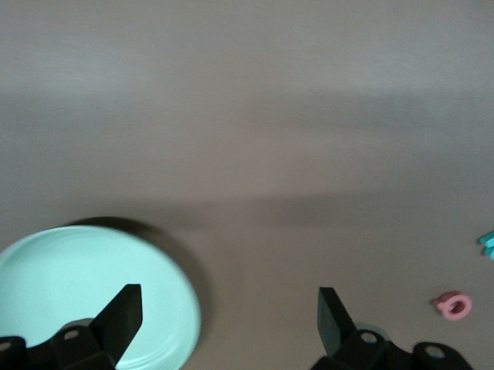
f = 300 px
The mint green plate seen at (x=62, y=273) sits 9 inches from the gripper's fingertips.
